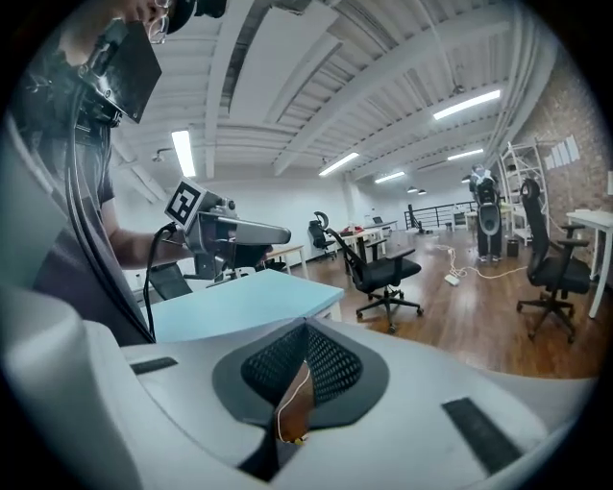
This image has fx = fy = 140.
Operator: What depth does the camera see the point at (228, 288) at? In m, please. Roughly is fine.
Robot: Close to 0.8 m.
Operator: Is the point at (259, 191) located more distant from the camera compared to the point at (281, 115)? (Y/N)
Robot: Y
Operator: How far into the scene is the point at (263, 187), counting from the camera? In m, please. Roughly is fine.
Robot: It's about 3.5 m away.
